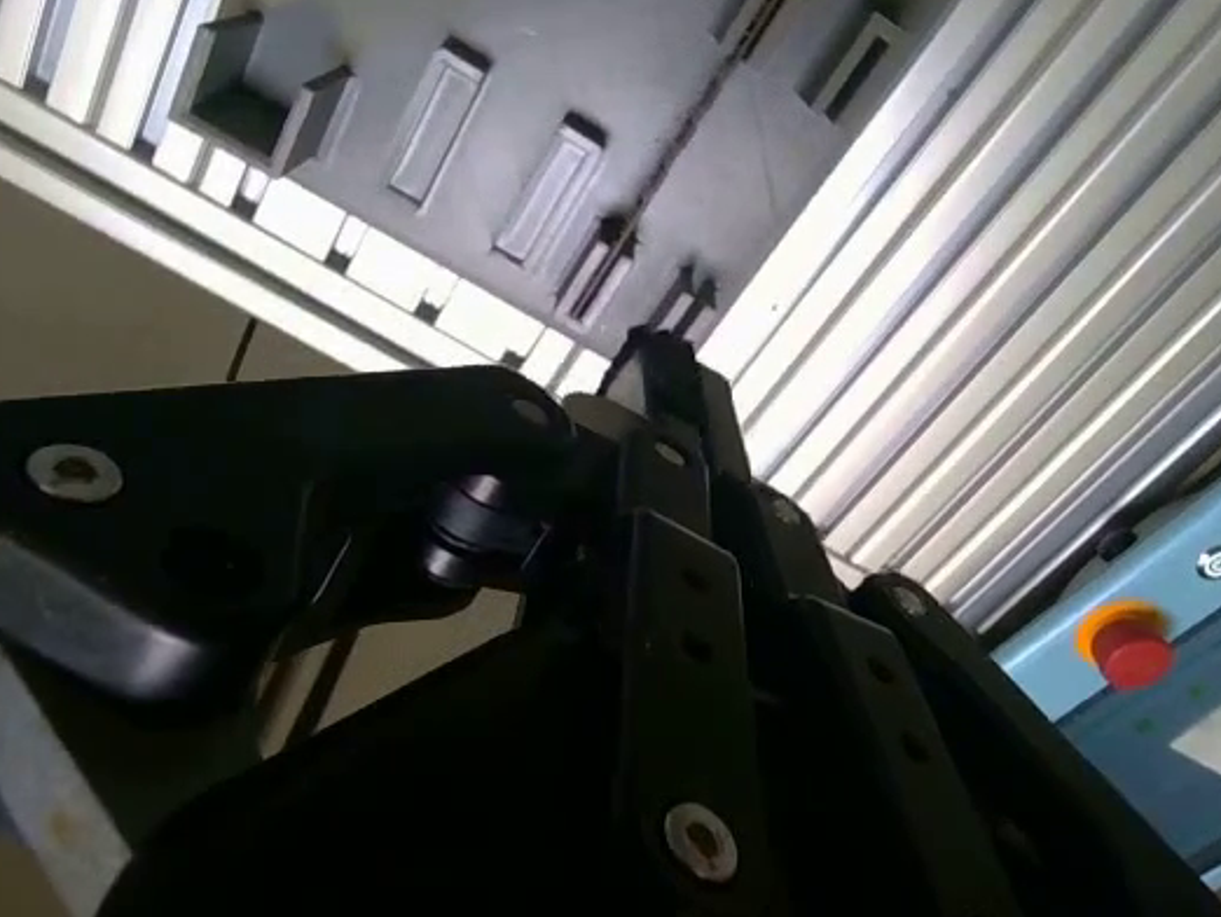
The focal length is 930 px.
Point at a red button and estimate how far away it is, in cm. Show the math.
Pixel: (1135, 658)
Endpoints: (1133, 621), (1133, 688)
Size in the image = 688 - 621 = 67 px
True size ≈ 2.9 cm
Depth = focal length * true size / size in the image = 930 * 2.9 / 67 = 40.3 cm
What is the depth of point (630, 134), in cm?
32.6
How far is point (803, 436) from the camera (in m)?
0.396
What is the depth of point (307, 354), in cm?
38.9
